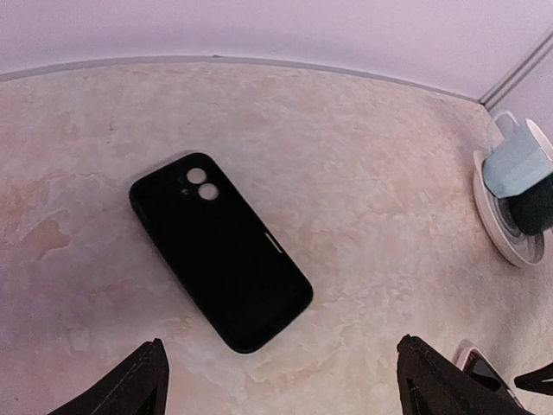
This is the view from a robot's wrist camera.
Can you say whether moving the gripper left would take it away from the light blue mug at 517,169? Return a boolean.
True
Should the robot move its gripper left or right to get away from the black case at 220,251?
Right
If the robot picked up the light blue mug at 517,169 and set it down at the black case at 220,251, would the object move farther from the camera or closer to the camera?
Closer
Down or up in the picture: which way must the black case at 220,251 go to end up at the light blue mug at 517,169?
Up
